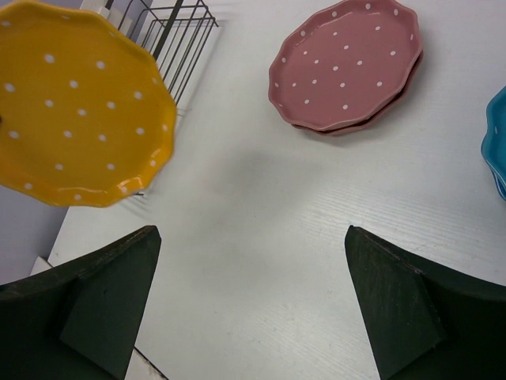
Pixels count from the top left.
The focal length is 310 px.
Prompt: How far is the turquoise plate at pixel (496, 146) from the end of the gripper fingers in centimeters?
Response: approx. 25.9 cm

